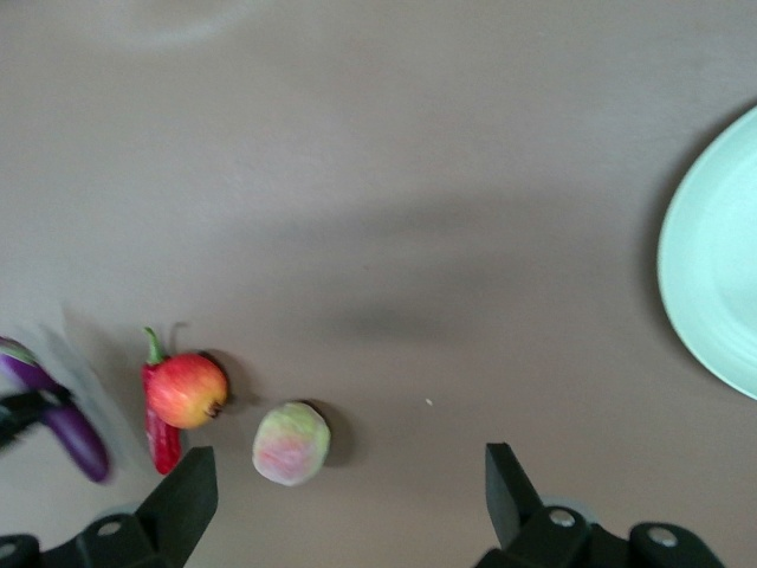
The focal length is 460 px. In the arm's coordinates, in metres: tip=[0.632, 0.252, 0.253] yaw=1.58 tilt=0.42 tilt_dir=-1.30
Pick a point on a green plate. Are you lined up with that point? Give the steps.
Green plate: at (707, 239)
Spot straight below the gripper: (483, 294)
Error right in the picture ≈ 0.154 m
Error up in the picture ≈ 0.054 m
Picture right, in the arm's axes = (cos(yaw), sin(yaw)) = (cos(1.58), sin(1.58)) = (-0.009, 1.000)
Picture up, in the arm's axes = (-sin(yaw), cos(yaw)) = (-1.000, -0.009)
Move = error right × picture right + error up × picture up = 0.154 × (-0.009, 1.000) + 0.054 × (-1.000, -0.009) = (-0.055, 0.154) m
Goal = tip + move = (0.632, 0.252) + (-0.055, 0.154) = (0.577, 0.406) m
Distance to move = √((-0.055)² + 0.154²) = 0.164 m
Lined up (within 0.02 m)? 0.164 ≥ 0.02, so no
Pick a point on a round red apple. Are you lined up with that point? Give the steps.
Round red apple: at (187, 389)
Spot straight below the gripper: (483, 294)
Error right in the picture ≈ -0.286 m
Error up in the picture ≈ -0.111 m
Picture right, in the arm's axes = (cos(yaw), sin(yaw)) = (cos(1.58), sin(1.58)) = (-0.009, 1.000)
Picture up, in the arm's axes = (-sin(yaw), cos(yaw)) = (-1.000, -0.009)
Move = error right × picture right + error up × picture up = -0.286 × (-0.009, 1.000) + (-0.111) × (-1.000, -0.009) = (0.114, -0.285) m
Goal = tip + move = (0.632, 0.252) + (0.114, -0.285) = (0.746, -0.033) m
Distance to move = √(0.114² + (-0.285)²) = 0.307 m
Lined up (within 0.02 m)? 0.307 ≥ 0.02, so no
